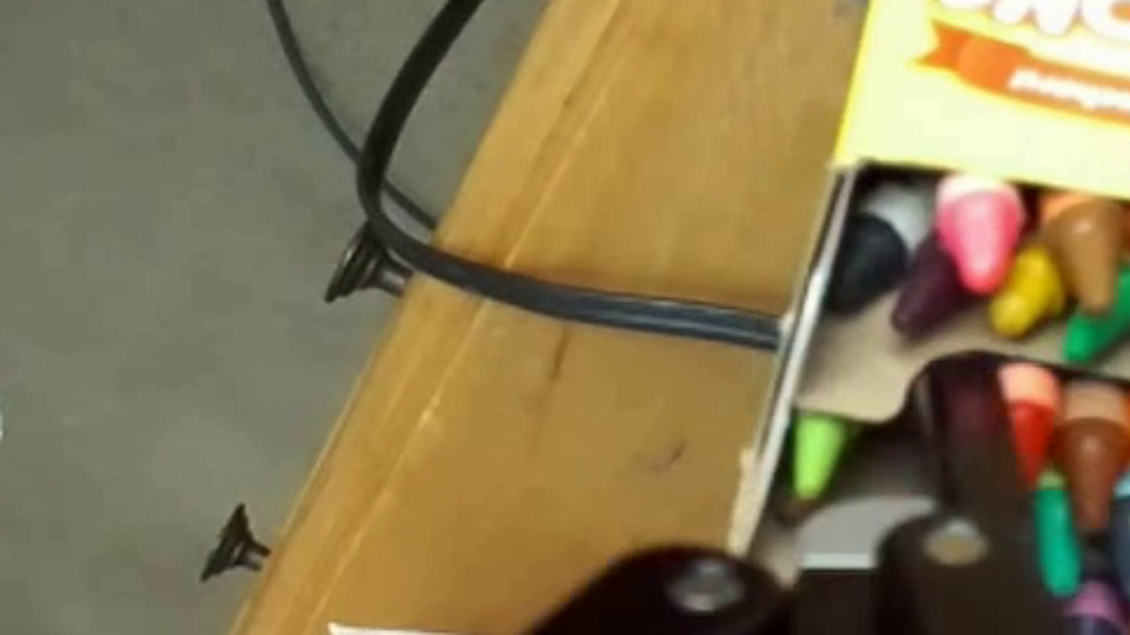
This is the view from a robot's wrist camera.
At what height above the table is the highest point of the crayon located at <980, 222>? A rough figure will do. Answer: Its top is 96 millimeters up.
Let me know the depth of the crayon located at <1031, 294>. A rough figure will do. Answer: About 173 millimeters.
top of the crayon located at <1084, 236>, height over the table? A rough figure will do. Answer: Its top is 97 millimeters up.
